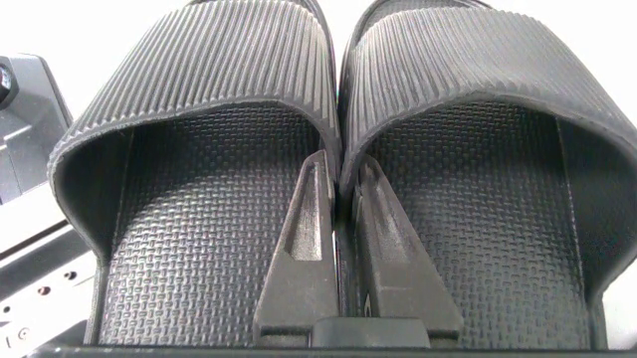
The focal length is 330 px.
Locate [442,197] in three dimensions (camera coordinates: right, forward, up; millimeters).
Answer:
(56, 147, -9)

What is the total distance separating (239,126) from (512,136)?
13.1 cm

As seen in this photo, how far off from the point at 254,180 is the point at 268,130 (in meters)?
0.024

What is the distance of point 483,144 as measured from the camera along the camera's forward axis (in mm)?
156

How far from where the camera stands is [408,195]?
0.146 metres

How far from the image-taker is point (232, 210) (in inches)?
5.71

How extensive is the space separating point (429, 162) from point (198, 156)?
0.109m

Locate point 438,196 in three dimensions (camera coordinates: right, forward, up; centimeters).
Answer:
(5.5, 14.7, -0.8)

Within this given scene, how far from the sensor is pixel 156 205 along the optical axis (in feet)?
0.473

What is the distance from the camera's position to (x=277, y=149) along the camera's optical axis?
15.2cm

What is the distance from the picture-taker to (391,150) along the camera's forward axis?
15.3 centimetres

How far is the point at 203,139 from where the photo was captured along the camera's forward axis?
156mm

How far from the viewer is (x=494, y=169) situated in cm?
15.2

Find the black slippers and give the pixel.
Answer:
[199, 99]
